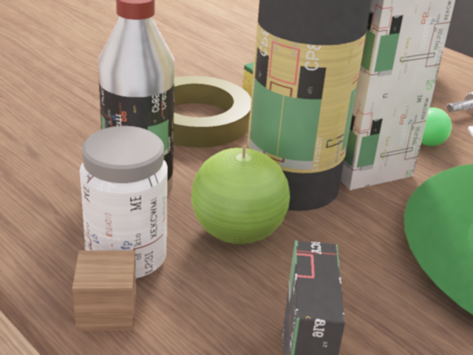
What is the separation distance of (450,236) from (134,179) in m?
0.274

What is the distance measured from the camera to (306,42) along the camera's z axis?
0.536 metres

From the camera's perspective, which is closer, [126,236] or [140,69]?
[126,236]

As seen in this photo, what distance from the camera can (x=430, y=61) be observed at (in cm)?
60.9

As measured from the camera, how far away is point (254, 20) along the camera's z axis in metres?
0.996

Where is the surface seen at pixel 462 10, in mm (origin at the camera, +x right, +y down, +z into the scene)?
(514, -379, 1616)

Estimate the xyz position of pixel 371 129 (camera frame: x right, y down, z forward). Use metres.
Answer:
(0.118, -0.042, 0.623)

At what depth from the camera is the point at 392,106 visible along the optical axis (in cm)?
61.8

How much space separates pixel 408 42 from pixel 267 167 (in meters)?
0.161

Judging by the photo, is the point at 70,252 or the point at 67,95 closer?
the point at 70,252

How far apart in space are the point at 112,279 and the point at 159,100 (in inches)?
6.34

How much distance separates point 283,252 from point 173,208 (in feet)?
0.348

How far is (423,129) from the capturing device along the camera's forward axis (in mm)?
651

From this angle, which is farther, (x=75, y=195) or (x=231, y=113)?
(x=231, y=113)

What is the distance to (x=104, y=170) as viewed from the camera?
0.478m

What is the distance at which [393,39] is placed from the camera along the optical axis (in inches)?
22.79

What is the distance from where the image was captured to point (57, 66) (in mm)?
834
